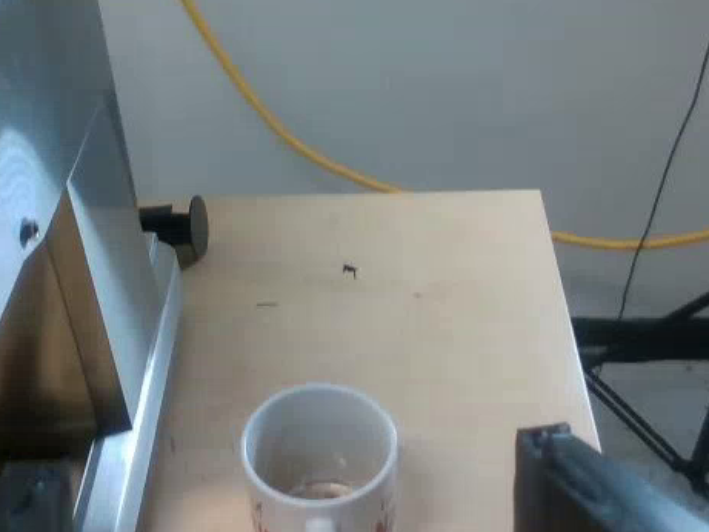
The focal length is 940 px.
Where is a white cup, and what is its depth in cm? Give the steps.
Location: (320, 443)
Endpoints: (251, 519), (394, 519)
Size in pixels = 394 - 251 = 143 px
True size ≈ 7.5 cm
Depth = focal length * true size / size in pixels = 940 * 7.5 / 143 = 49.3 cm
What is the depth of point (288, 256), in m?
0.751
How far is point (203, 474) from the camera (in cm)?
59.5
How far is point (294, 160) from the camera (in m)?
1.331
